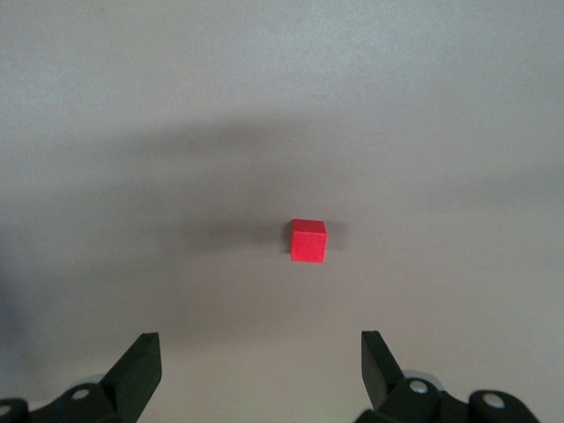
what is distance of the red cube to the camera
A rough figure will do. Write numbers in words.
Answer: Thirty-six centimetres
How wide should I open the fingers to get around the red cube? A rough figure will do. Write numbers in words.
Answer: Four centimetres
